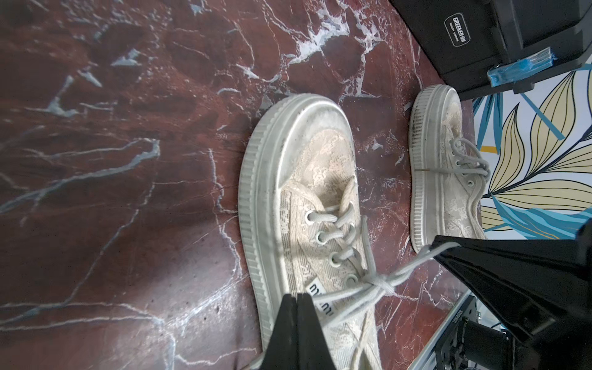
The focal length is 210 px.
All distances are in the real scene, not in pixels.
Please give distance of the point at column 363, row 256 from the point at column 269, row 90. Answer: Roughly 14.9 cm.
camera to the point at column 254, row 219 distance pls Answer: Somewhere near 14.1 cm.
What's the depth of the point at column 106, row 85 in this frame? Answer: About 11.8 cm.
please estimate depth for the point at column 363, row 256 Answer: Roughly 15.7 cm.
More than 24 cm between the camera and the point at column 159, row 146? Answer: no
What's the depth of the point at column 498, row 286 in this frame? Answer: Depth: 15.8 cm.
